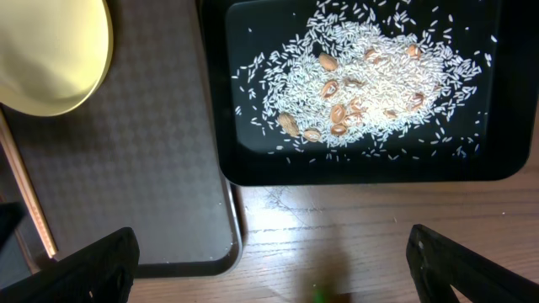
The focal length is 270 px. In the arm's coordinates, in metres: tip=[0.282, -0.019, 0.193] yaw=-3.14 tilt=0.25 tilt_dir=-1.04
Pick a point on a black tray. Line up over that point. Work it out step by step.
Black tray: at (504, 98)
Spot straight below the gripper: (292, 142)
Error right in the image: about 0.192 m
Error up in the image: about 0.050 m
Image right, in the arm's axes = (cos(yaw), sin(yaw)) = (cos(-3.14), sin(-3.14)) = (-1.000, -0.002)
Image up, in the arm's axes = (-sin(yaw), cos(yaw)) = (0.002, -1.000)
Move = error right * image right + error up * image up = 0.192 * (-1.000, -0.002) + 0.050 * (0.002, -1.000) = (-0.192, -0.050) m
Target = tip + move = (0.282, -0.019) + (-0.192, -0.050) = (0.090, -0.069) m
Length of the move = sqrt((-0.192)^2 + (-0.050)^2) = 0.198 m
Already lined up (within 0.02 m)? 0.198 >= 0.02, so no
